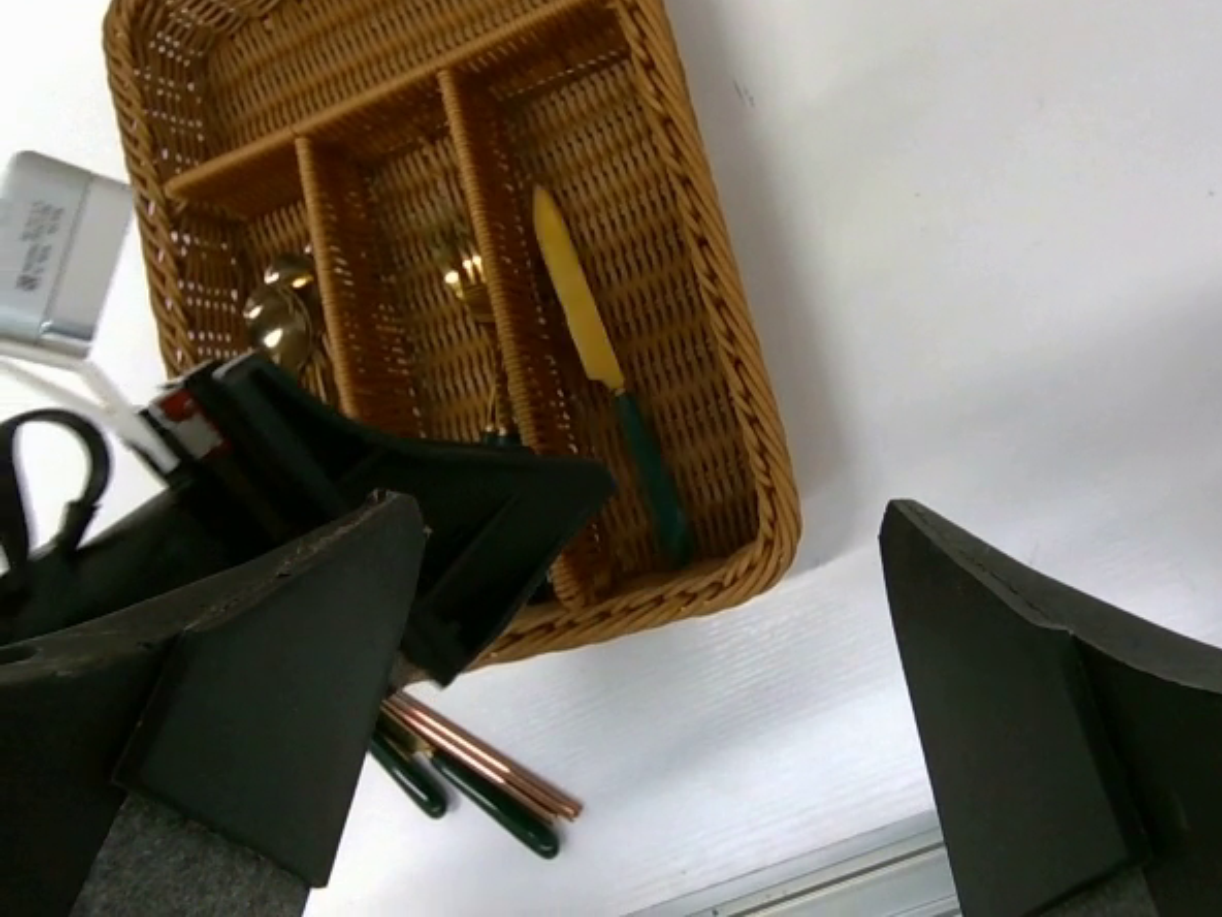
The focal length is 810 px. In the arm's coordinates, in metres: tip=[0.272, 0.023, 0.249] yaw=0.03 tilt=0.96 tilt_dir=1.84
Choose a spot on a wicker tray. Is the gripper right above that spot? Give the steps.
Wicker tray: at (285, 48)
Spot straight below the gripper: (832, 483)
Offset right in the image ~ -0.305 m
Offset up in the image ~ 0.243 m
Image right, in the arm's axes = (cos(yaw), sin(yaw)) = (cos(0.03), sin(0.03)) = (1.000, 0.030)
Image up, in the arm's axes = (-sin(yaw), cos(yaw)) = (-0.030, 1.000)
Move = offset right * image right + offset up * image up = -0.305 * (1.000, 0.030) + 0.243 * (-0.030, 1.000) = (-0.312, 0.234) m
Target = tip + move = (0.272, 0.023) + (-0.312, 0.234) = (-0.040, 0.257) m
Distance to move = sqrt((-0.312)**2 + 0.234**2) = 0.390 m
Lined up (within 0.02 m)? 0.390 >= 0.02, so no
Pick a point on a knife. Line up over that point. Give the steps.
Knife: at (599, 358)
Spot straight below the gripper: (832, 483)
Offset right in the image ~ -0.107 m
Offset up in the image ~ 0.058 m
Image right, in the arm's axes = (cos(yaw), sin(yaw)) = (cos(0.03), sin(0.03)) = (1.000, 0.030)
Image up, in the arm's axes = (-sin(yaw), cos(yaw)) = (-0.030, 1.000)
Move = offset right * image right + offset up * image up = -0.107 * (1.000, 0.030) + 0.058 * (-0.030, 1.000) = (-0.109, 0.055) m
Target = tip + move = (0.272, 0.023) + (-0.109, 0.055) = (0.163, 0.078) m
Distance to move = sqrt((-0.109)**2 + 0.055**2) = 0.122 m
Already lined up (within 0.02 m)? 0.122 >= 0.02, so no
